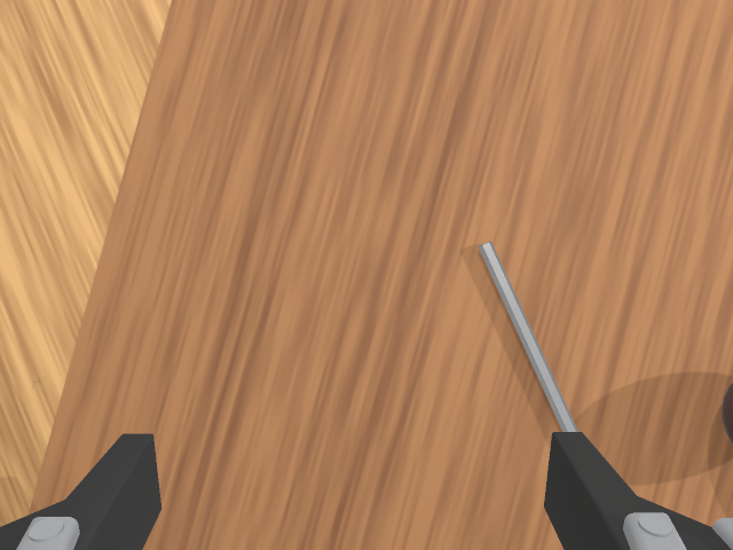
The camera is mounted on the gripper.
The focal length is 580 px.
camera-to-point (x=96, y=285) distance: 0.221 m
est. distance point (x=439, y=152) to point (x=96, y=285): 0.139 m
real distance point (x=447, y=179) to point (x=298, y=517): 0.136 m
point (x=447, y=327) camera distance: 0.213 m
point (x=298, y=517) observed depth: 0.214 m
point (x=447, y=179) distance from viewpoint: 0.215 m
